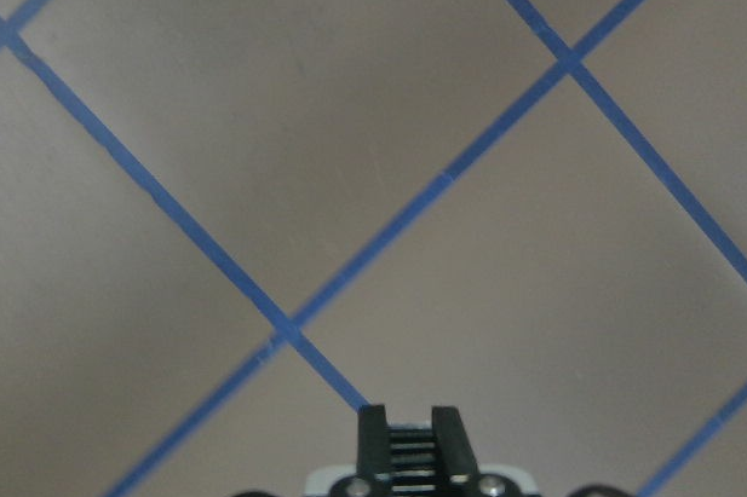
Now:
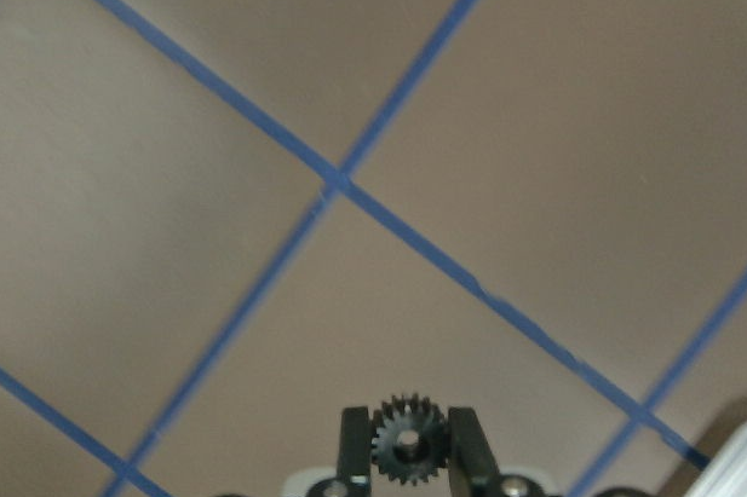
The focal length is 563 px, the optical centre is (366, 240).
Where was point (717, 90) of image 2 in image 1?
[653, 304]
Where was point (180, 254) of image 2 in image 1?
[115, 379]
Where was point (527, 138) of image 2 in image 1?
[476, 320]
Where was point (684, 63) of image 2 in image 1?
[628, 275]
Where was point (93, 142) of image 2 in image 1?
[42, 252]
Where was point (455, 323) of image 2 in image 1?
hidden
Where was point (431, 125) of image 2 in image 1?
[388, 292]
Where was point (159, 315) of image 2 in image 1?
[81, 436]
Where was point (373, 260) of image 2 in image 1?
[310, 413]
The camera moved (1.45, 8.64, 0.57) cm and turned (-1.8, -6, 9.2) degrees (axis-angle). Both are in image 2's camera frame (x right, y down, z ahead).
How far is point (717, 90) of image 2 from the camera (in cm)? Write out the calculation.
Same point in image 1: (653, 304)
Lens distortion: small
Without the rotation = (653, 304) rotated by (1.8, 6, -9.2) degrees = (737, 235)
Disparity in y = 235 - 90 = 145 px
Pixels from centre = 235 - 240 = -5 px
Depth = (focal length * move down - pixels from centre * move ahead) / disparity = (563 * 8.64 - (-5) * 0.57) / 145 = (4864.32 - (-2.85)) / 145 = 4867.17 / 145 = 33.6 cm
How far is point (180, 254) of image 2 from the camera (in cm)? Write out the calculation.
Same point in image 1: (115, 379)
Lens distortion: small
Without the rotation = (115, 379) rotated by (1.8, 6, -9.2) degrees = (207, 388)
Disparity in y = 388 - 254 = 134 px
Pixels from centre = 388 - 240 = 148 px
Depth = (focal length * move down - pixels from centre * move ahead) / disparity = (563 * 8.64 - 148 * 0.57) / 134 = (4864.32 - 84.36) / 134 = 4779.96 / 134 = 35.7 cm
